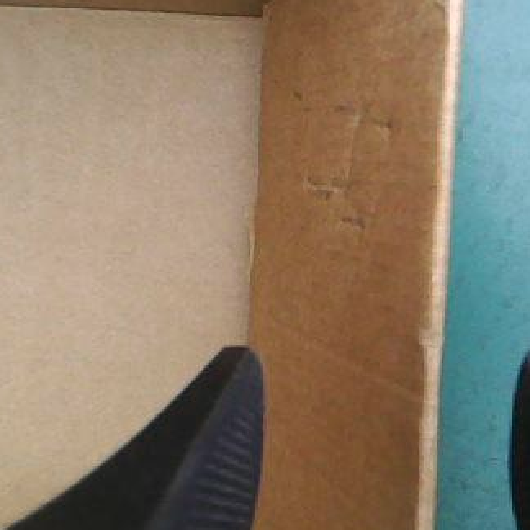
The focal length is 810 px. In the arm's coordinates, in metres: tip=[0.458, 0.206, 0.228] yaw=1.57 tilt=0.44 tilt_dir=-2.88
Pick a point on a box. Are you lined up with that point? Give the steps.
Box: at (156, 108)
Spot straight below the gripper: (401, 376)
Gap right in the picture ≈ -0.084 m
Gap up in the picture ≈ 0.065 m
Picture right, in the arm's axes = (cos(yaw), sin(yaw)) = (cos(1.57), sin(1.57)) = (0.001, 1.000)
Picture up, in the arm's axes = (-sin(yaw), cos(yaw)) = (-1.000, 0.001)
Move = gap right · picture right + gap up · picture up = -0.084 · (0.001, 1.000) + 0.065 · (-1.000, 0.001) = (-0.065, -0.084) m
Target = tip + move = (0.458, 0.206) + (-0.065, -0.084) = (0.393, 0.122) m
Length of the move = √((-0.065)² + (-0.084)²) = 0.106 m
Lined up (within 0.02 m)? 0.106 ≥ 0.02, so no
